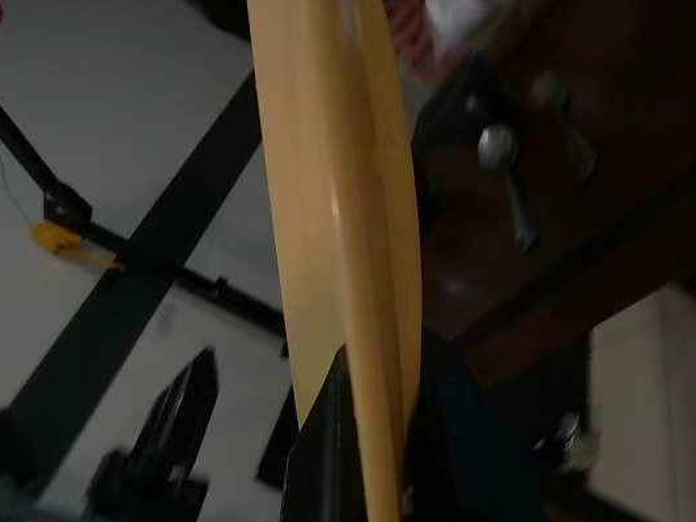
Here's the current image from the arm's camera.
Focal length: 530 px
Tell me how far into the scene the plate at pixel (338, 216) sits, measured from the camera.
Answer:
Around 61 mm.
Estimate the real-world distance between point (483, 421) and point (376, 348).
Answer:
roughly 22 mm
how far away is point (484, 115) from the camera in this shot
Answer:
Somewhere near 466 mm.
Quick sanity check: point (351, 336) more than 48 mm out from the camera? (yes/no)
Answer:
yes
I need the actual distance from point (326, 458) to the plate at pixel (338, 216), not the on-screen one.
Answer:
Close to 32 mm.
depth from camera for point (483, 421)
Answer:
Depth: 74 mm.
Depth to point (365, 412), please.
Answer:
65 mm.
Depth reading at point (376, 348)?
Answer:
I'd estimate 64 mm.
